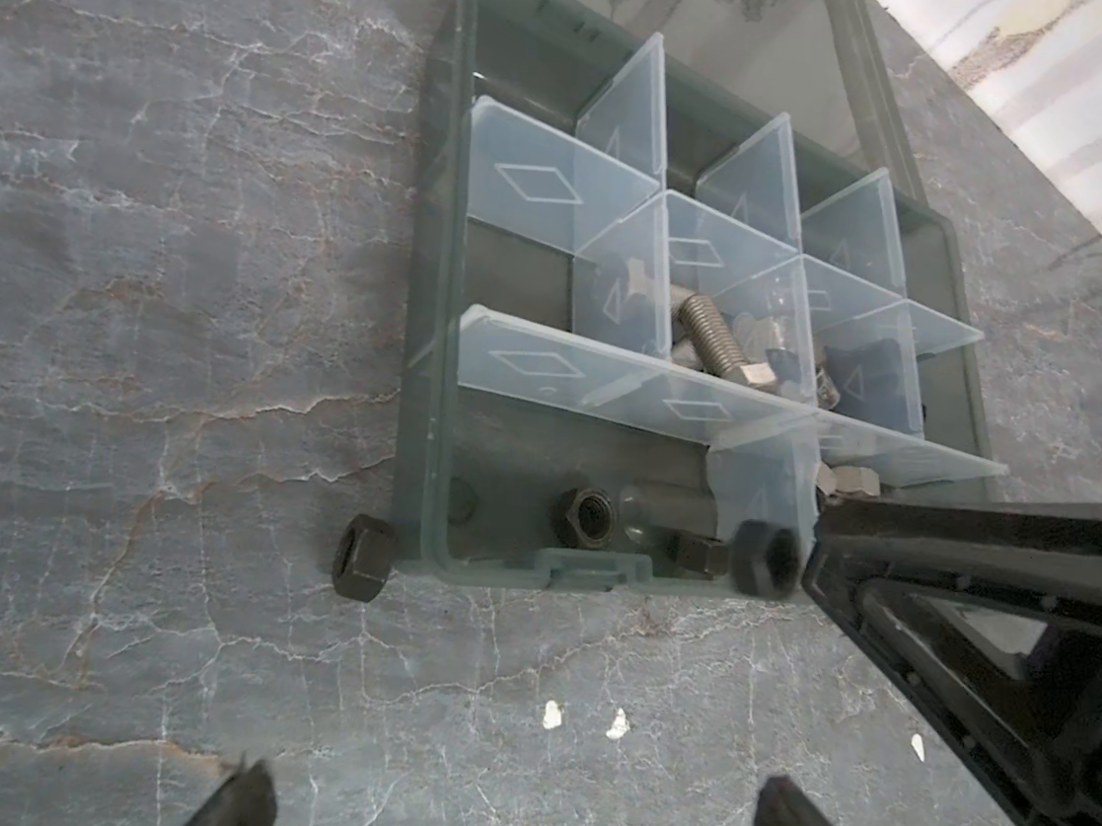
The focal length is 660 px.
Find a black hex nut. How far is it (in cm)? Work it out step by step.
Location: (368, 547)
Edge pixels: (352, 598), (378, 519)
Apparent span = sqrt((378 - 352)^2 + (598 - 519)^2) = 83 px
True span: about 2.3 cm
Distance from the camera = focal length * true span / apparent span = 660 * 2.3 / 83 = 18.3 cm
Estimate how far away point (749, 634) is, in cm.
28.7
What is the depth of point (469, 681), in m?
0.218
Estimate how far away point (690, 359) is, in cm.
27.6
